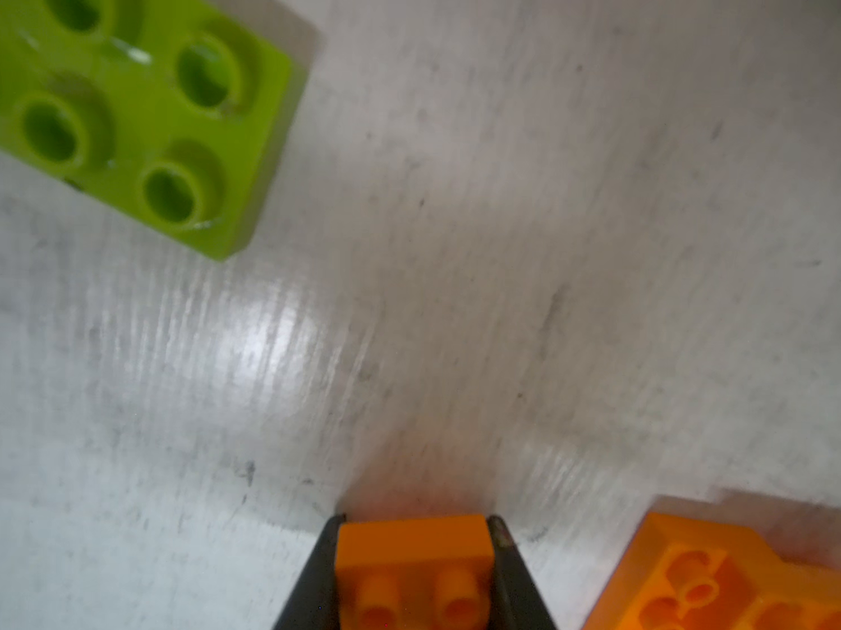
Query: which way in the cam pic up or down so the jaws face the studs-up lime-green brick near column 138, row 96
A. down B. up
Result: B. up
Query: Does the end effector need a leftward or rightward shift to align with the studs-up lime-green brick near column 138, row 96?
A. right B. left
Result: B. left
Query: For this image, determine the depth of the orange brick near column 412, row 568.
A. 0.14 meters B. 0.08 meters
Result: B. 0.08 meters
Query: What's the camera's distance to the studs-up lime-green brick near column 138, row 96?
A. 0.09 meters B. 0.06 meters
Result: B. 0.06 meters
